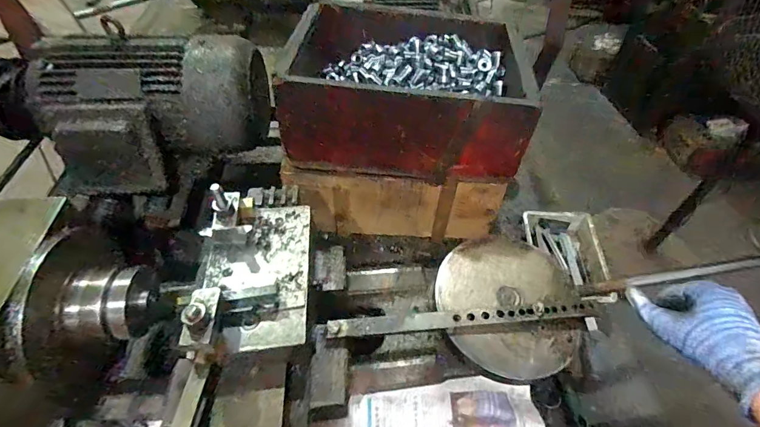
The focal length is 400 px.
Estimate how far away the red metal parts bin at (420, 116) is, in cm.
64.8
